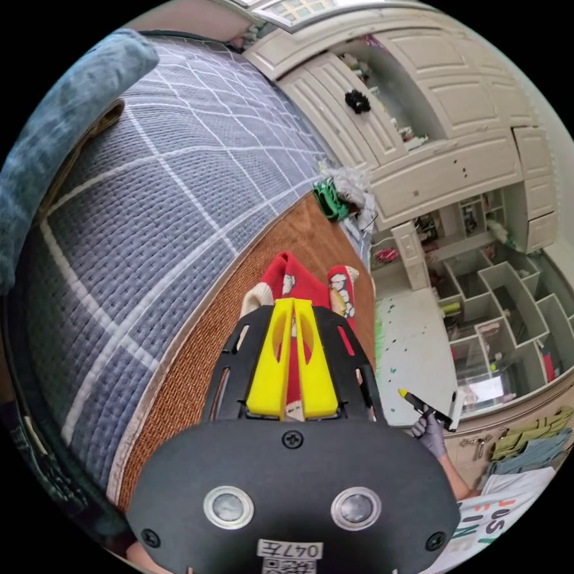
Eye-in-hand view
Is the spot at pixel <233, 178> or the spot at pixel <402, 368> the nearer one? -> spot at pixel <233, 178>
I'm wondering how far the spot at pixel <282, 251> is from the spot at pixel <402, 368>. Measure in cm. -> 259.2
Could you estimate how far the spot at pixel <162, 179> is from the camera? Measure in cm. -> 32.7
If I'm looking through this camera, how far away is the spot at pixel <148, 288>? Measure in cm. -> 25.7
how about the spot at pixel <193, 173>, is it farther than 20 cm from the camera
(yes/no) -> yes
